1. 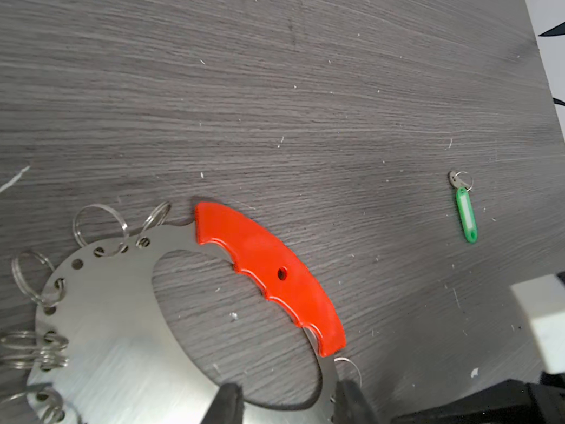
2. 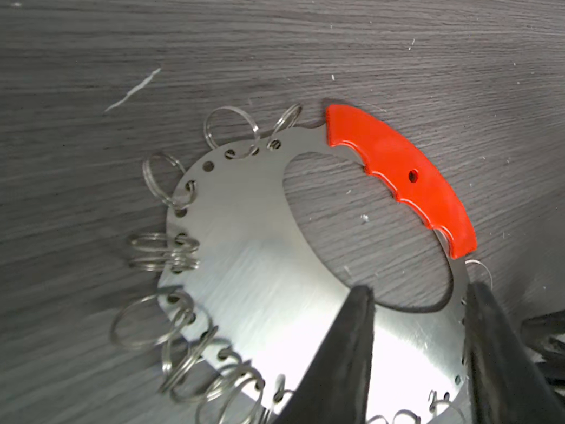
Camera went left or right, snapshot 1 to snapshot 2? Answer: Left
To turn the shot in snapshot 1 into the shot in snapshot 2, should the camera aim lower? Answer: Yes
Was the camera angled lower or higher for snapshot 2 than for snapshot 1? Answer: Lower
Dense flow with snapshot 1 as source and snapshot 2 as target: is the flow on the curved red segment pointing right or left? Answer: Right
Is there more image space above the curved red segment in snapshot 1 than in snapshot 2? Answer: Yes
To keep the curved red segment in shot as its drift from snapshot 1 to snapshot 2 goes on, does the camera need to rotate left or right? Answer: Right
